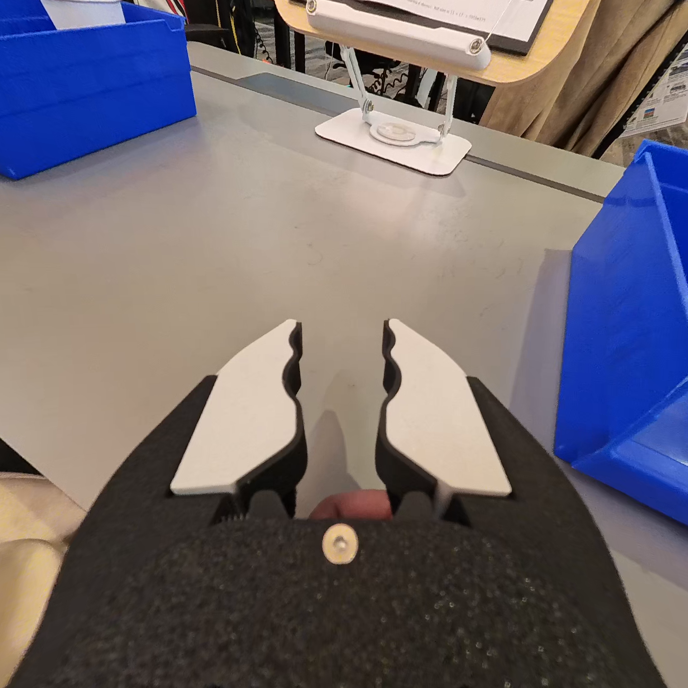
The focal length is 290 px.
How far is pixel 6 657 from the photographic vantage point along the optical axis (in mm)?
149

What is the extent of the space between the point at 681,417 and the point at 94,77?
24.72 inches

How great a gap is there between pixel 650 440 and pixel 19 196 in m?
0.574

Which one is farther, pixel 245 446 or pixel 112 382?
pixel 112 382

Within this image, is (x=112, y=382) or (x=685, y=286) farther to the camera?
(x=112, y=382)

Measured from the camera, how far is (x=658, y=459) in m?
0.139

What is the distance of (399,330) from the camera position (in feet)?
0.381

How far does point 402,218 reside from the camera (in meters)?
0.335

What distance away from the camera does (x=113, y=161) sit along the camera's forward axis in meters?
0.344

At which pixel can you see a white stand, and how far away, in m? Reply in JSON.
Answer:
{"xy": [394, 141], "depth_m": 0.443}

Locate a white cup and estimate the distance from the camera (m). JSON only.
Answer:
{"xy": [85, 13], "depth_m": 0.340}

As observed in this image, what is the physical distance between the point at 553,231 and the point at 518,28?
202 mm

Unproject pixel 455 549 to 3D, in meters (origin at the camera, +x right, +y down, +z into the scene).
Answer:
(0.019, 0.035, 0.049)

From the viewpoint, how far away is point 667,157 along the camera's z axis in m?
0.255

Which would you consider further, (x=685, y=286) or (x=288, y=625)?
(x=685, y=286)

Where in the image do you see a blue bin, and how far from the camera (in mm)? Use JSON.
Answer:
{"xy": [93, 93], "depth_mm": 319}

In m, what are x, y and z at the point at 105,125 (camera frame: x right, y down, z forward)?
(-0.285, -0.261, 0.345)

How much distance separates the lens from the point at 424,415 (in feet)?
0.259

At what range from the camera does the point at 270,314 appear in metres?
0.232

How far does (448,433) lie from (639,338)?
0.480ft
